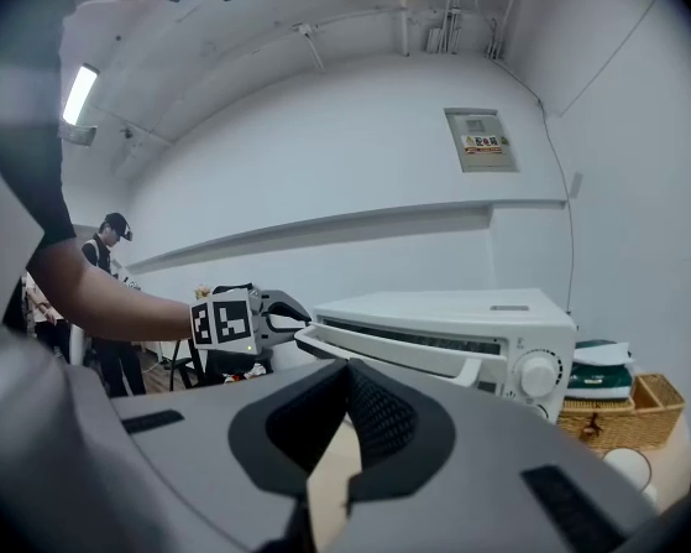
By my estimate, the spot at pixel (x=284, y=360) is 149cm from the camera.
By my estimate, the spot at pixel (x=182, y=233) is 159cm from the camera.
By my estimate, the spot at pixel (x=414, y=277) is 122cm from the camera.
